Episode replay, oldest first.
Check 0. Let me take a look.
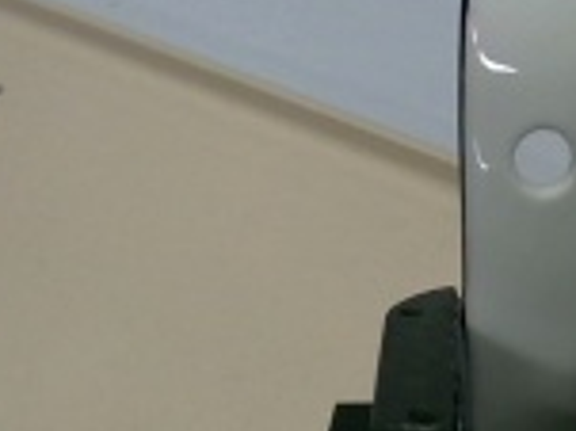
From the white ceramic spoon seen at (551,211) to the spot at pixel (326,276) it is 20.5 cm.
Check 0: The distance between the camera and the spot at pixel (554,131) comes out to 8.4 cm.
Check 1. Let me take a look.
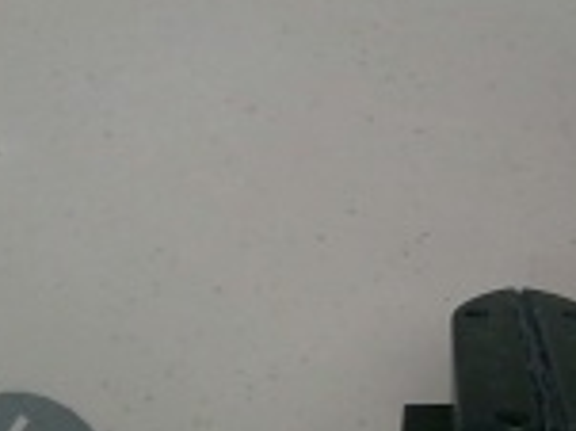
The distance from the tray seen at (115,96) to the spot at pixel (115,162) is 1.2 cm.
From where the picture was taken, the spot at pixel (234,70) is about 14.7 cm away.
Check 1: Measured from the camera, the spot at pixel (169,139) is 14.4 cm away.
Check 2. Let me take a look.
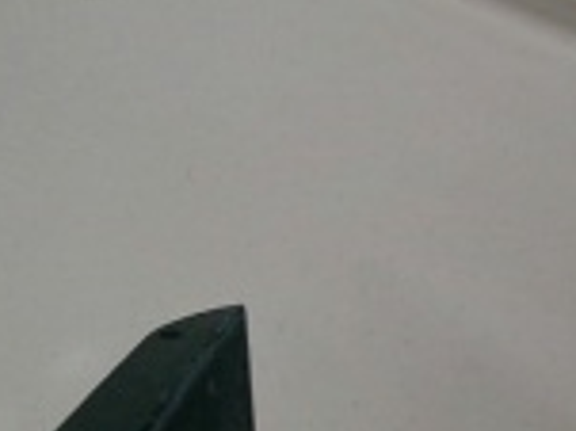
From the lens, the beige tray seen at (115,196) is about 21.6 cm away.
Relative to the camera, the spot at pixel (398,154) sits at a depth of 20.6 cm.
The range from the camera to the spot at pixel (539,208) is 18.8 cm.
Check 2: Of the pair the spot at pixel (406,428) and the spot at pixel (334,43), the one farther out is the spot at pixel (334,43).
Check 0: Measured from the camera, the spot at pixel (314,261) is 29.3 cm away.
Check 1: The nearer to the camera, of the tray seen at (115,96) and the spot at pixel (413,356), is the spot at pixel (413,356).
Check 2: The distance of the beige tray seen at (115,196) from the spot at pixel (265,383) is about 6.7 cm.
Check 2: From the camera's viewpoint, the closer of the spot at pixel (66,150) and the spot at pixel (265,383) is the spot at pixel (265,383).
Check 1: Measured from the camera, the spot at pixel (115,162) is 14.5 cm away.
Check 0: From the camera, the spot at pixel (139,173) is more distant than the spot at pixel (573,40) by 25.0 cm.
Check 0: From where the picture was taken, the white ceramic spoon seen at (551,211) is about 8.5 cm away.
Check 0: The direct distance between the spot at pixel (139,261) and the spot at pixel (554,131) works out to 24.2 cm.
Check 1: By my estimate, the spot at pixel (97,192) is 14.3 cm from the camera.
